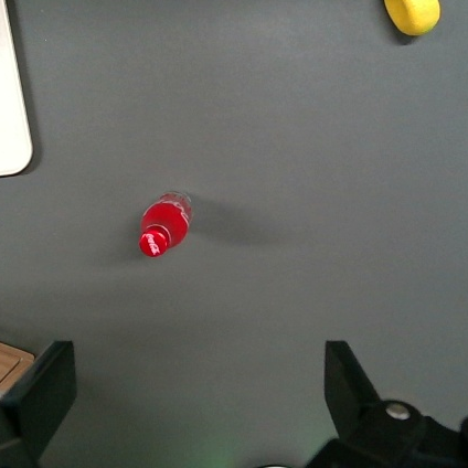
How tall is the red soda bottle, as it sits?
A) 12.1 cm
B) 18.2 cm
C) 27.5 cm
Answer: B
